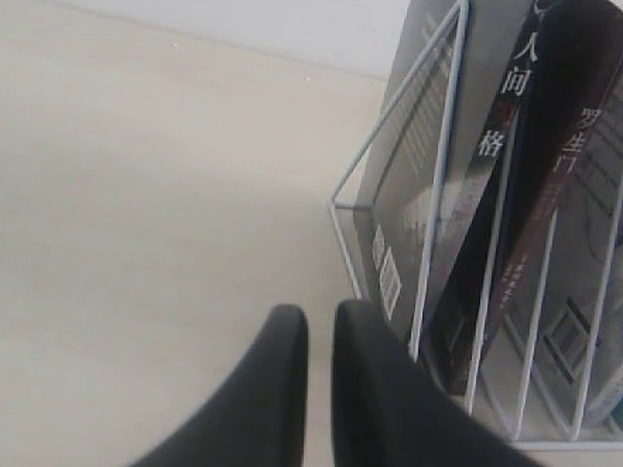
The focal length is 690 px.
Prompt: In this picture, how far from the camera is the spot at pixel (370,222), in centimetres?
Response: 44.4 centimetres

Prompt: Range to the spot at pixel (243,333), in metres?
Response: 0.373 metres

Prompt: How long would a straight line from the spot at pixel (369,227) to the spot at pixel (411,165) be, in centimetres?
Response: 8.2 centimetres

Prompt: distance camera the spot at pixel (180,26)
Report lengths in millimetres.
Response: 658 millimetres

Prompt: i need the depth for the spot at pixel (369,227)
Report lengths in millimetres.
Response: 445 millimetres

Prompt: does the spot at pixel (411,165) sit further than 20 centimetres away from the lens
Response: yes

